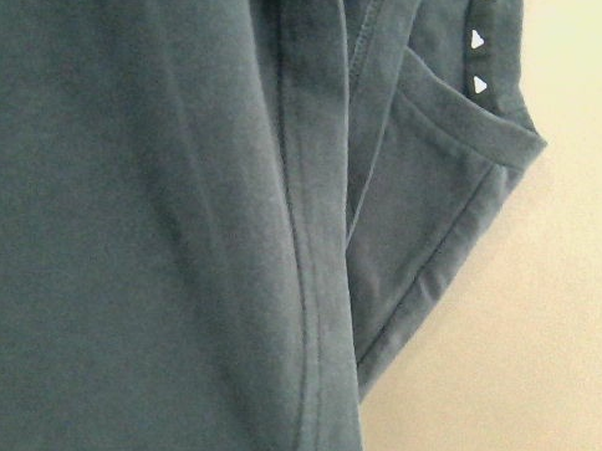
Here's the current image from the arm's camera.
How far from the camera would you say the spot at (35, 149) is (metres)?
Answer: 0.19 metres.
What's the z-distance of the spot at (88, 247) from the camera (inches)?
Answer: 7 inches.
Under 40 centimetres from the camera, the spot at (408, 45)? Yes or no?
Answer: Yes.
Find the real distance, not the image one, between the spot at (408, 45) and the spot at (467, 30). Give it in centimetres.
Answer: 3 centimetres.
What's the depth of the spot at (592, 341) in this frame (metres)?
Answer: 0.25 metres.
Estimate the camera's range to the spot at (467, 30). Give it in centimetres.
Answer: 23 centimetres.
